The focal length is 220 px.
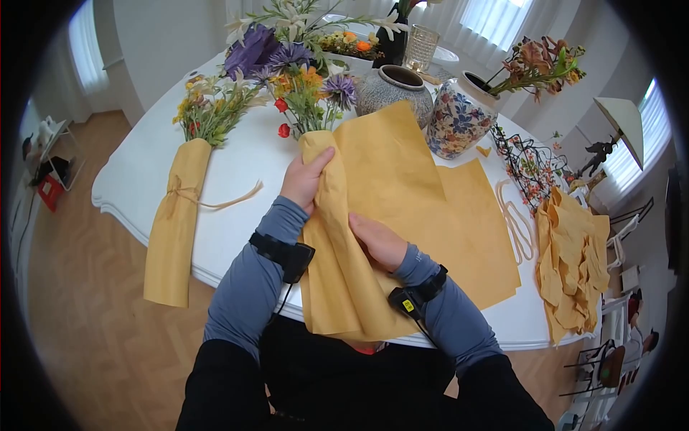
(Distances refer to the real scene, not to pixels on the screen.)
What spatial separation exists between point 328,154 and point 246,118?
0.378 metres

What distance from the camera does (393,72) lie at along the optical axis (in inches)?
17.39

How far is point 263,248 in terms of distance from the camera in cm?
33.1

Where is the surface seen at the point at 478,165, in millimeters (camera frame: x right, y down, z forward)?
(382, -154, 551)

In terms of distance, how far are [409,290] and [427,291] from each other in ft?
0.106

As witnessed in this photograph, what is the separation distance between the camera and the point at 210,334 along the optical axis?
25.5 cm

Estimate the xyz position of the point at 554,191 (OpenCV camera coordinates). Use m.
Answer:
(0.817, -0.107, 0.578)

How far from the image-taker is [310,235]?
16.10 inches

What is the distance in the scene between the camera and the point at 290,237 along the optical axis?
358 mm

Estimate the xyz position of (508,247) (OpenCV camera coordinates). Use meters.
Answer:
(0.418, 0.076, 0.457)

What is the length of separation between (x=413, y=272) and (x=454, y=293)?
86 mm

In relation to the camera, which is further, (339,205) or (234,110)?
(234,110)

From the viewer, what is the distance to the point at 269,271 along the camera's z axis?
328 mm

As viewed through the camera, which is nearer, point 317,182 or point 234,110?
point 317,182

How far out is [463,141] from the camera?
1.671 ft

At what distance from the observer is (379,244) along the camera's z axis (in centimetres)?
34.2

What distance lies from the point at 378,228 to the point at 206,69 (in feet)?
3.346

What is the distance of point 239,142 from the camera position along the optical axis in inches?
20.45

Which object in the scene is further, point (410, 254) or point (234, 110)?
point (234, 110)

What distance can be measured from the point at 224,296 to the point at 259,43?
2.840 feet

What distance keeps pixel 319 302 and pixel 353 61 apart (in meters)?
0.825
